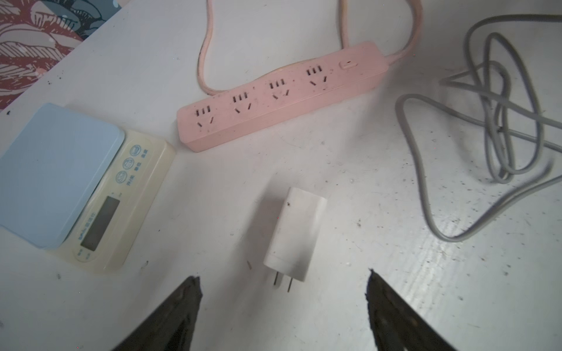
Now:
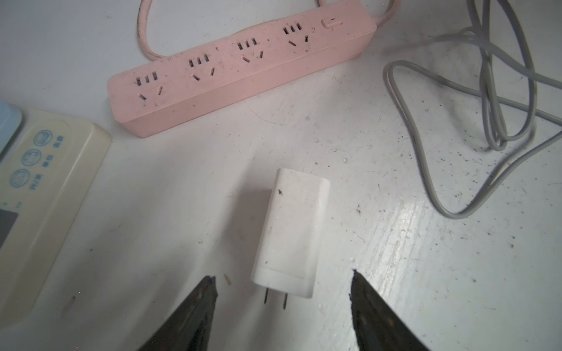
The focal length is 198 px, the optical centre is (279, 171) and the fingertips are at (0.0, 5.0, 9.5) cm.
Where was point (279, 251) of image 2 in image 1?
[284, 246]
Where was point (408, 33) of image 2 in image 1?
[425, 66]
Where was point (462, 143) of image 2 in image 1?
[467, 173]
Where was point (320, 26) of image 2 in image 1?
[337, 68]
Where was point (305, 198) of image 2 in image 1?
[306, 210]
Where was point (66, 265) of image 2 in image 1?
[143, 239]
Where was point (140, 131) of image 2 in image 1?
[195, 148]
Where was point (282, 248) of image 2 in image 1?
[285, 243]
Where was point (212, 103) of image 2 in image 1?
[248, 129]
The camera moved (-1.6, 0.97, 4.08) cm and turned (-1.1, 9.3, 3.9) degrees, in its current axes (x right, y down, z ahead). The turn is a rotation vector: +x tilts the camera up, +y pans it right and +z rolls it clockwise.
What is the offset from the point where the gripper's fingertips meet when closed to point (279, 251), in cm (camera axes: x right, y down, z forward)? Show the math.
Same point in image 1: (284, 246)
Lens distortion: small
Corrected for the turn = (284, 246) rotated by (1.1, -9.3, -3.9) degrees = (257, 243)
Disparity in x = 257 − 279 = -22 px
Pixels from centre = 257 − 279 = -22 px
Depth = (focal length × move right − pixels from centre × move ahead) ÷ disparity = (198 × (-1.6) − (-22) × 4.08) ÷ (-22) = (-316.8 − (-89.76)) ÷ (-22) = -227.04 ÷ (-22) = 10.3 cm
Right of the camera ≈ 0.0 cm
Down from the camera ≈ 3.9 cm
From the fingertips = (right, down, depth) − fingertips = (0.0, 3.9, 10.3) − (0.0, 5.0, 9.5) = (0.0, -1.1, 0.8) cm
Is that point where the fingertips would close? maybe
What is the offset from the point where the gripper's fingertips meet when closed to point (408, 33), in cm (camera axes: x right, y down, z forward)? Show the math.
Same point in image 1: (425, 66)
Lens distortion: small
Corrected for the turn = (425, 66) rotated by (1.1, -9.3, -3.9) degrees = (375, 63)
Disparity in x = 375 − 408 = -33 px
Pixels from centre = 375 − 279 = 96 px
Depth = (focal length × move right − pixels from centre × move ahead) ÷ disparity = (198 × (-1.6) − 96 × 4.08) ÷ (-33) = (-316.8 − 391.68) ÷ (-33) = -708.48 ÷ (-33) = 21.5 cm
Right of the camera ≈ 14.1 cm
Down from the camera ≈ -14.1 cm
From the fingertips = (right, down, depth) − fingertips = (14.1, -14.1, 21.5) − (0.0, 5.0, 9.5) = (14.1, -19.1, 12.0) cm
Is that point where the fingertips would close? no
